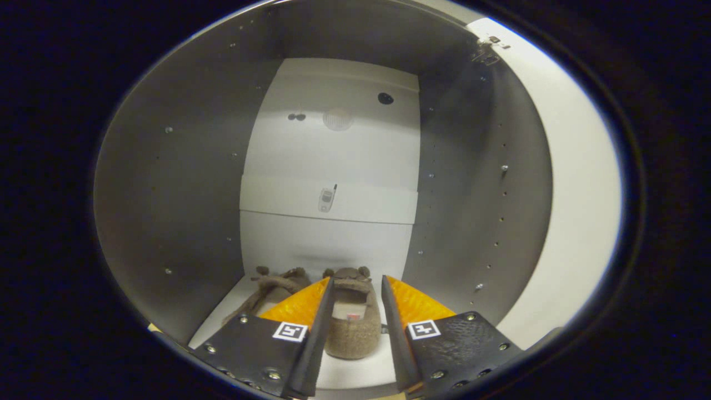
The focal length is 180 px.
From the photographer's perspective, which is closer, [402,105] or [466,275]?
[466,275]

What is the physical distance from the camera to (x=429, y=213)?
0.305 m

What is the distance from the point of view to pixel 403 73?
33.7 cm

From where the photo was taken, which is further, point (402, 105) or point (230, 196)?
point (402, 105)

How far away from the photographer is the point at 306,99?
29.6 centimetres

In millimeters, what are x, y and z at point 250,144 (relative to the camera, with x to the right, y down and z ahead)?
(-206, -136, 279)

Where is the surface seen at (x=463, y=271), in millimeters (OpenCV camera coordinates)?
(136, 97, 197)

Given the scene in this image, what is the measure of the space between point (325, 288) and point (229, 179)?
0.793 ft

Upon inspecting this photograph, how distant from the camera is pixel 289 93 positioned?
28.6 cm

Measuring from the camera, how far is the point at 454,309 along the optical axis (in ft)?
0.622

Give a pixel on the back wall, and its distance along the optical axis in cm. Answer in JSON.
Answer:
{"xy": [333, 166], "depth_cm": 31.8}

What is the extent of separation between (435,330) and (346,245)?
28.0 cm

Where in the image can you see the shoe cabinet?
(184, 183)

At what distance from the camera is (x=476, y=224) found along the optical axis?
0.190 metres

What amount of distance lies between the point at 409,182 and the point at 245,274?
40.2 centimetres

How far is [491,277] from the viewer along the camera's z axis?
14.8 centimetres

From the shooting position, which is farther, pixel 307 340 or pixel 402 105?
pixel 402 105

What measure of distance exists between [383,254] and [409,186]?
164mm

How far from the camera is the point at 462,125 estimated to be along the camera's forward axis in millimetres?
215
